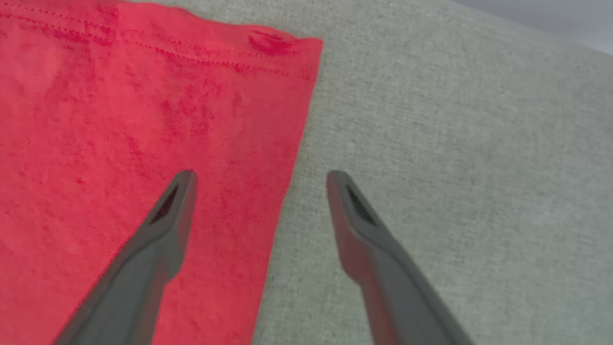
Q1. For this image, determine the depth of point (520, 220). [centimeters] Digits only.
A1. 18.1

Q2. What depth does the camera see point (378, 87) at? [centimeters] Digits only.
A2. 16.0

Q3. Give the depth of point (515, 108) relative to the camera. [centimeters] Digits only.
A3. 18.1

Q4. i need the depth for point (436, 243)
[centimeters] Digits only.
A4. 16.8

Q5. Which sits further from the lens, point (275, 179) or point (599, 159)?
A5. point (599, 159)

